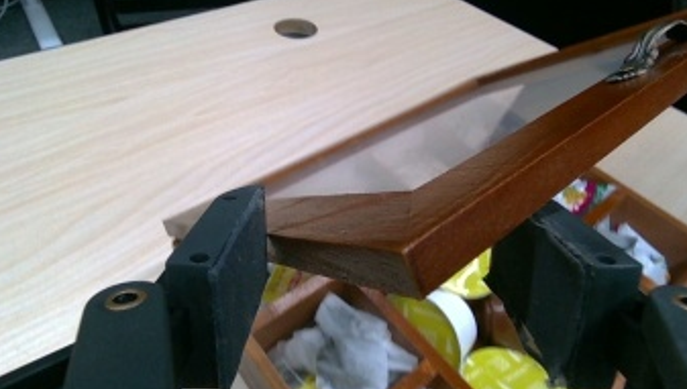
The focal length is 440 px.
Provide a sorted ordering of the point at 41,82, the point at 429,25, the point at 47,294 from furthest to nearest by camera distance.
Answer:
the point at 429,25, the point at 41,82, the point at 47,294

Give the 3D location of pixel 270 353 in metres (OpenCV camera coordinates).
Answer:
(-0.035, 0.076, 0.210)

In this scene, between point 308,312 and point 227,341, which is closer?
point 227,341

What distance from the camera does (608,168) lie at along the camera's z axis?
0.388 metres

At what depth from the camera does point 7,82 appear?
15.20 inches

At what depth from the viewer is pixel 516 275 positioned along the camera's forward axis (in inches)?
3.47

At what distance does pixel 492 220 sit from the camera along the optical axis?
76 mm

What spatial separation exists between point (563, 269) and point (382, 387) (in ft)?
0.433

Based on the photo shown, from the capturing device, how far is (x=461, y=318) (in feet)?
0.714

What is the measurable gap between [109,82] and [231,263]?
0.397m

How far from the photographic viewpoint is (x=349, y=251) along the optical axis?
78 mm

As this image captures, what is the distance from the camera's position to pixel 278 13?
0.532 meters

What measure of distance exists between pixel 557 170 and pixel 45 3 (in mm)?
2154

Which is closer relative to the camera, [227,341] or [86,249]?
[227,341]

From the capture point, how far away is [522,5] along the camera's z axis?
0.798m

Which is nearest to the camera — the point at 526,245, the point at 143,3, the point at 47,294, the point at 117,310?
the point at 117,310

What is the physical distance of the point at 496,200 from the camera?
76mm

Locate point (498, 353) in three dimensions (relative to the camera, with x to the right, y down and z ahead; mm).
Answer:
(79, 81, 224)

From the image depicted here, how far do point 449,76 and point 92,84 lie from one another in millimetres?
349

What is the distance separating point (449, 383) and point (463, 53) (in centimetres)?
41.2

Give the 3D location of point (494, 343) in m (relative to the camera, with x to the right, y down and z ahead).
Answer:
(0.081, 0.080, 0.236)

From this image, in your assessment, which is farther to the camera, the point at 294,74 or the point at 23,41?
the point at 23,41

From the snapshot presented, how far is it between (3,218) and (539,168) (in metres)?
0.332
